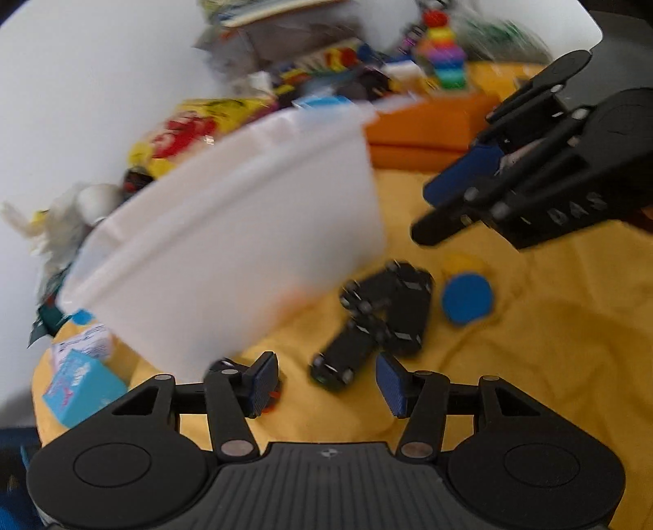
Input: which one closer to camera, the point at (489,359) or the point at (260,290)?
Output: the point at (489,359)
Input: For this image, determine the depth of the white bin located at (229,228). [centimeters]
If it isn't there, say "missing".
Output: around 18.2 centimetres
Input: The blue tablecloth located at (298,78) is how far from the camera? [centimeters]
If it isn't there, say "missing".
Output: missing
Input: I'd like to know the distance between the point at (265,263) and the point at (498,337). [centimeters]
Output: around 16.6 centimetres
